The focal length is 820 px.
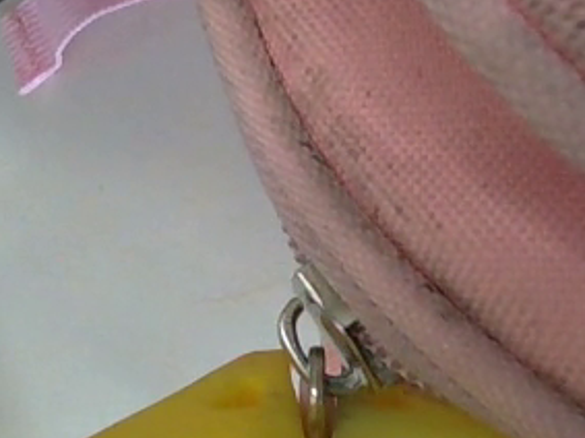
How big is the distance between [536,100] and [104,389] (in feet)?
0.684

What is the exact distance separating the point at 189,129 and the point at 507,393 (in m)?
0.163

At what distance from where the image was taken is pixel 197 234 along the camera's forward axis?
0.226m

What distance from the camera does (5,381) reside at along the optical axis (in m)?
0.270

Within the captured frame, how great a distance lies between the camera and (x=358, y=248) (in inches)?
2.98

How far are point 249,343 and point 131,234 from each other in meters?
0.047

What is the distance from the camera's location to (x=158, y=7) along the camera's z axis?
8.76 inches

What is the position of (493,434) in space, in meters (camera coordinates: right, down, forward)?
(0.018, 0.019, 0.075)

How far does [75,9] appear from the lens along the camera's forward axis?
235 millimetres

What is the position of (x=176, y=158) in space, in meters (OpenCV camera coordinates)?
(-0.032, -0.017, 0.226)

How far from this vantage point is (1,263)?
0.867ft

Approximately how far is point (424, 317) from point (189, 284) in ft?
0.527

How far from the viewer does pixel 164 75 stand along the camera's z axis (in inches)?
8.83

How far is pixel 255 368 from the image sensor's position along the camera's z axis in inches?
3.52

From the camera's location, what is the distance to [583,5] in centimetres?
6.0

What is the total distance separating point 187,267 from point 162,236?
12 mm

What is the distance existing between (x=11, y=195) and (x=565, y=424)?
22.0cm

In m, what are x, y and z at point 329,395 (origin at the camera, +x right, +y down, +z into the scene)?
(0.004, 0.017, 0.083)
